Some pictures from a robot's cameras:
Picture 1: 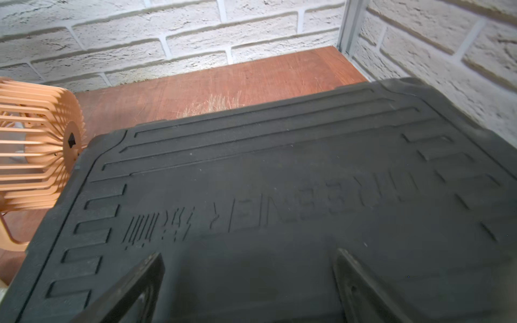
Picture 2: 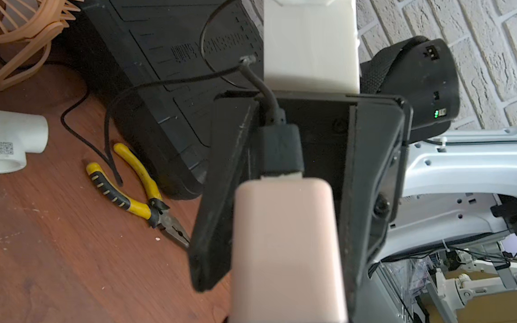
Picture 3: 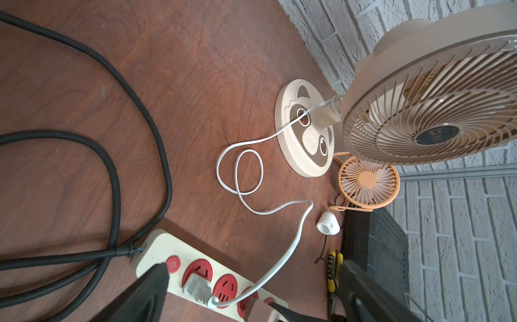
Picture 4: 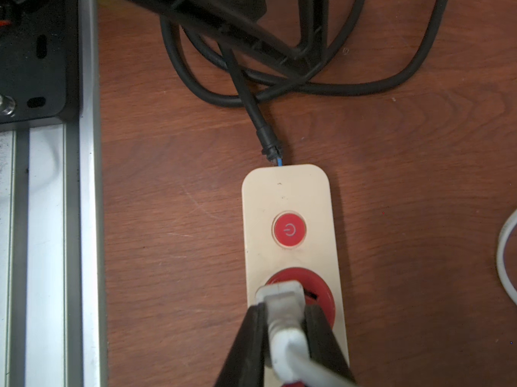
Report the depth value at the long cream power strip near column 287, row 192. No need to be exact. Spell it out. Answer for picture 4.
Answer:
One hundred twenty-seven millimetres
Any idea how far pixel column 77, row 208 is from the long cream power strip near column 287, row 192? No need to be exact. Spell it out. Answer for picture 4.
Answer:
One hundred twenty-seven millimetres
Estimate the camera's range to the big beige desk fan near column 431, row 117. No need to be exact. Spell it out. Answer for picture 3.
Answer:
Two hundred thirty millimetres
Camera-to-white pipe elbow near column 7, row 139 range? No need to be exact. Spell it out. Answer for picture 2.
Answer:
Two hundred seventy millimetres
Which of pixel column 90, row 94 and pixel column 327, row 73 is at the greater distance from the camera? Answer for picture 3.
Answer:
Pixel column 327, row 73
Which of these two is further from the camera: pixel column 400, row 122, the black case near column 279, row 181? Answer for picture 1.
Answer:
Pixel column 400, row 122
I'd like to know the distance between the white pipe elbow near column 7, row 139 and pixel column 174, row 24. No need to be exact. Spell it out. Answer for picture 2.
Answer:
Two hundred thirty millimetres
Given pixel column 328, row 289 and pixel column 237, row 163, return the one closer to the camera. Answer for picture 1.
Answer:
Pixel column 328, row 289
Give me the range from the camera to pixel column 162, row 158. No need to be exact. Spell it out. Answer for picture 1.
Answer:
One hundred sixty-four millimetres
